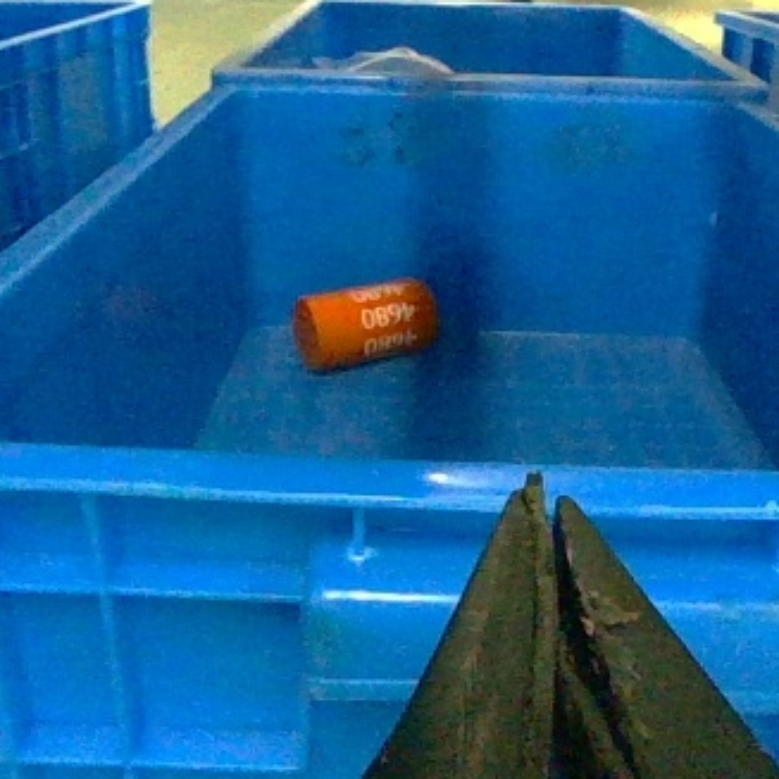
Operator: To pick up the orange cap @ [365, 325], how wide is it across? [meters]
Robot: 0.046 m or so.
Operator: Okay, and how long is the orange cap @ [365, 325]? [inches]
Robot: 3.4 in end to end.
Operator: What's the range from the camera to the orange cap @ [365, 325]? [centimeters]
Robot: About 56.8 cm from the camera.
